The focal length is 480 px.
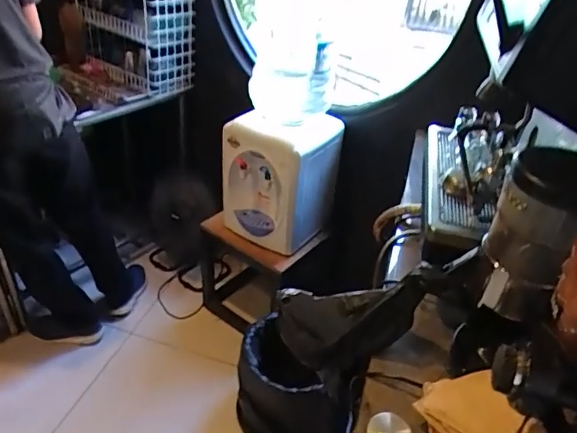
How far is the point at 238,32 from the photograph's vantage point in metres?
1.368

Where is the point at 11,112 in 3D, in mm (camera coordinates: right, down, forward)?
(-656, -247, 1136)

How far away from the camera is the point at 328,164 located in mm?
1730

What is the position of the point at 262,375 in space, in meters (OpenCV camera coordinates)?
(-0.076, 0.467, 1.410)

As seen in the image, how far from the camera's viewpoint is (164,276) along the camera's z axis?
7.120 ft

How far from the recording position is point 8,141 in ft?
3.828

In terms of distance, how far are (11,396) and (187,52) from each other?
4.854 feet

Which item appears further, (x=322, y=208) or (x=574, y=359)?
(x=322, y=208)

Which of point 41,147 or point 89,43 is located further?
point 89,43

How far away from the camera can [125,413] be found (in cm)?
167.9

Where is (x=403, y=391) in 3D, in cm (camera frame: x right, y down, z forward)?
(16.8, 25.7, 70.5)

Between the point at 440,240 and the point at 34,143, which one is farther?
the point at 34,143

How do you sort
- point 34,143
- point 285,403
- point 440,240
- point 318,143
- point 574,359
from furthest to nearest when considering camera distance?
1. point 318,143
2. point 285,403
3. point 34,143
4. point 440,240
5. point 574,359

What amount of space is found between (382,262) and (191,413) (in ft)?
3.572

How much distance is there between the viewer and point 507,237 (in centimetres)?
63.2

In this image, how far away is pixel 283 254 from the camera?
1.678m

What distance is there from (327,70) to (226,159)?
45.8 centimetres

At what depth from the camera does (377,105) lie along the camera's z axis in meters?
1.563

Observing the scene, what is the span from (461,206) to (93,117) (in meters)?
1.348

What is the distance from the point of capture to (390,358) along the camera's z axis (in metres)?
0.785

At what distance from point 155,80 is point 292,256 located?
0.811 m

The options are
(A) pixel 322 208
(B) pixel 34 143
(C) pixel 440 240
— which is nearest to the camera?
(C) pixel 440 240

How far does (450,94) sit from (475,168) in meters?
0.652
